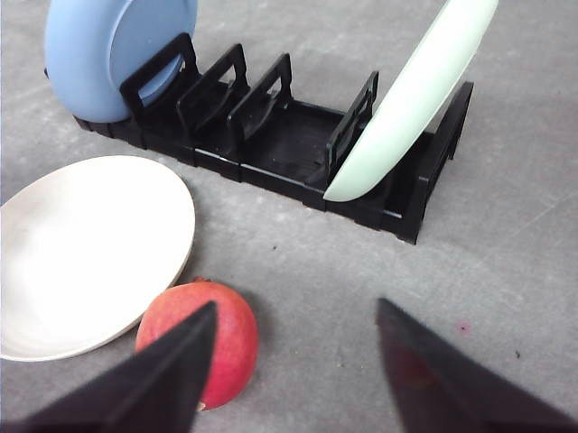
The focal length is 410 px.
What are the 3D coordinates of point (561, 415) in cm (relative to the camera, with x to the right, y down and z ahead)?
(4.4, 3.4, 6.8)

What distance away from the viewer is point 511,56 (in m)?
0.473

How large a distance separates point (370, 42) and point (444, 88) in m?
0.334

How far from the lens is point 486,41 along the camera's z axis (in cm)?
49.6

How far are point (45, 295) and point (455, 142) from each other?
1.265ft

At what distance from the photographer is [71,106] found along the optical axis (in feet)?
1.240

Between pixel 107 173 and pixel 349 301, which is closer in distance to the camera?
pixel 349 301

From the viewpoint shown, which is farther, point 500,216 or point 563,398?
point 500,216

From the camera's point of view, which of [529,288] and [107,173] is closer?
[529,288]

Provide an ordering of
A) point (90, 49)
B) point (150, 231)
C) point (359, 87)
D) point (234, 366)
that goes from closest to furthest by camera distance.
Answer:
point (234, 366) < point (90, 49) < point (150, 231) < point (359, 87)

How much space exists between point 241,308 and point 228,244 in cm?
10.4

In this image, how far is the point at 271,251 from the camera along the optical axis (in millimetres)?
350

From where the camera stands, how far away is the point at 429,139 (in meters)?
0.345

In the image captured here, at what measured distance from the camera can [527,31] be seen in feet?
1.639

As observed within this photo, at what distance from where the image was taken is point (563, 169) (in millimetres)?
367

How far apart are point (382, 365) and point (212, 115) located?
0.290m

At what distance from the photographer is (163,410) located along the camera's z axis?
0.272 feet

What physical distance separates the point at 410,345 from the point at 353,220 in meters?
0.267

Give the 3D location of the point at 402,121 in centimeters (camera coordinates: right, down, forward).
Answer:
(5.8, -5.2, 22.6)

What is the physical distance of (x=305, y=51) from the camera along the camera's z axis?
0.528 m

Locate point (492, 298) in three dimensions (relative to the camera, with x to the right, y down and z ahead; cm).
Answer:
(14.4, 6.1, 30.3)

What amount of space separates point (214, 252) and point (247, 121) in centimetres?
13.3

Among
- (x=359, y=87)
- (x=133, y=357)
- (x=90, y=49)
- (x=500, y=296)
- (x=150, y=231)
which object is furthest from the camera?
(x=359, y=87)
